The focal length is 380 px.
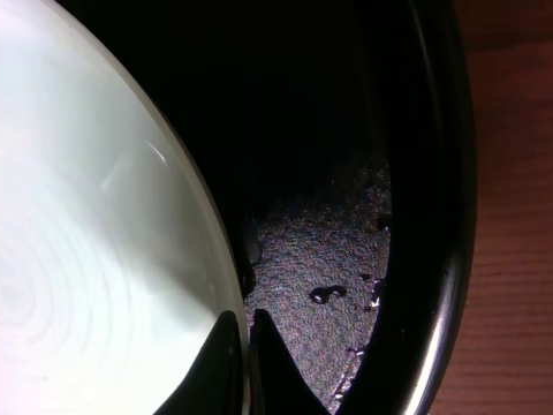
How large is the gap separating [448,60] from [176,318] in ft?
0.34

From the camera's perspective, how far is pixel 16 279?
0.372 ft

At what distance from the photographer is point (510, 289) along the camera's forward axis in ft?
0.43

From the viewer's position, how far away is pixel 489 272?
12.9 centimetres

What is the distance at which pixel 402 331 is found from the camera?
0.12m

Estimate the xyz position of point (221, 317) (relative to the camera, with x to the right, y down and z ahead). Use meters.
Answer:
(-0.013, 0.026, 0.087)

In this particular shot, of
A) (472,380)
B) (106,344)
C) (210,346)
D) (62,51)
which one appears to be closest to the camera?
(210,346)

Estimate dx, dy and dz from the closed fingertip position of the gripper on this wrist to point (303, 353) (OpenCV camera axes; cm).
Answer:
(1.9, 1.7, 4.0)

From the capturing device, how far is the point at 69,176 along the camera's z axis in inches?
3.97

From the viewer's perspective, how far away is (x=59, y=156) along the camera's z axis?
0.10m

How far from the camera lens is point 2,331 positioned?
0.12 metres

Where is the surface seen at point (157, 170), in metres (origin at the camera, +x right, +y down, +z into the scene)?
(-0.032, -0.010, 0.098)

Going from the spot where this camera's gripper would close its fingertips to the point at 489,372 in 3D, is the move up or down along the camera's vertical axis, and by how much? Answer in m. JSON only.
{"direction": "down", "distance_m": 0.024}

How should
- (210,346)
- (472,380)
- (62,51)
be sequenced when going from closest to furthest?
1. (210,346)
2. (62,51)
3. (472,380)

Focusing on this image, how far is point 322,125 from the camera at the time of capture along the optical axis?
11.4cm

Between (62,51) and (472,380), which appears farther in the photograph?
(472,380)

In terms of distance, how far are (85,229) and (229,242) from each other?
45 millimetres

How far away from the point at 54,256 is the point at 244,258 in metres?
0.06

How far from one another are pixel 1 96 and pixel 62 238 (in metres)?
0.04

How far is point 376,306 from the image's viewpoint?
12.8 centimetres

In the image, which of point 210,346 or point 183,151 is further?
point 183,151

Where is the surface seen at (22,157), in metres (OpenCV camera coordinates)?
(-0.073, -0.014, 0.100)

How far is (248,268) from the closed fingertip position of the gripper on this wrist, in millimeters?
35

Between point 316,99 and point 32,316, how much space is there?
0.12m

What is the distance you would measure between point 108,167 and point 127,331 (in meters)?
0.05

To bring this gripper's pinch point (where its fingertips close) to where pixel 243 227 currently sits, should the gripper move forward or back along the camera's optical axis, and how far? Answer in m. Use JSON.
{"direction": "forward", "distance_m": 0.028}

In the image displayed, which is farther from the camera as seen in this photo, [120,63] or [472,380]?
[472,380]
